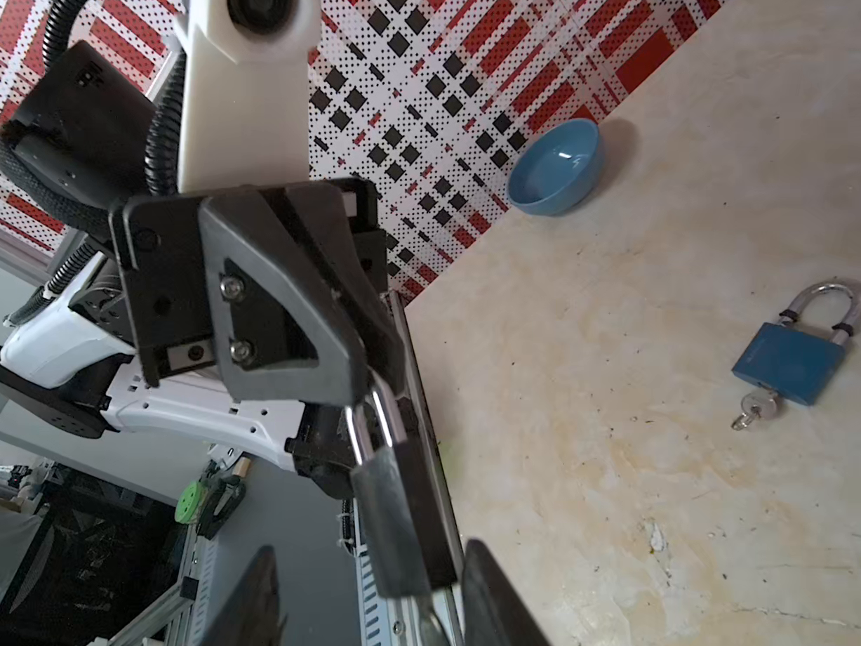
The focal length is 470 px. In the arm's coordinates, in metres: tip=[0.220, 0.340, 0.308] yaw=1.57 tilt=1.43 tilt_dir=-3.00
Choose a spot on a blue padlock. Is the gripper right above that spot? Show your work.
Blue padlock: at (791, 360)
Where the gripper would land: (393, 592)
Error right in the image ≈ 0.113 m
Error up in the image ≈ 0.172 m
Image right, in the arm's axes = (cos(yaw), sin(yaw)) = (cos(1.57), sin(1.57)) = (0.001, 1.000)
Image up, in the arm's axes = (-sin(yaw), cos(yaw)) = (-1.000, 0.001)
Move = error right × image right + error up × image up = 0.113 × (0.001, 1.000) + 0.172 × (-1.000, 0.001) = (-0.172, 0.113) m
Goal = tip + move = (0.220, 0.340) + (-0.172, 0.113) = (0.048, 0.453) m
Distance to move = √((-0.172)² + 0.113²) = 0.206 m
Lined up (within 0.02 m)? 0.206 ≥ 0.02, so no
